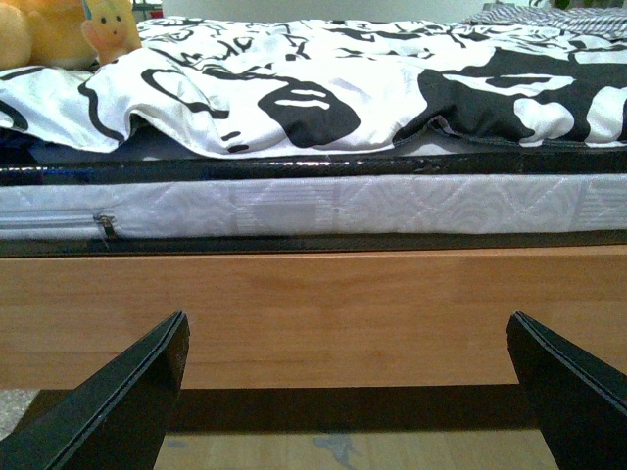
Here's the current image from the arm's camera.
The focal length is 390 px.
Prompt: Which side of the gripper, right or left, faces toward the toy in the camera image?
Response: left

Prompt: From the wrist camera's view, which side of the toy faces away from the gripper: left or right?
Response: left

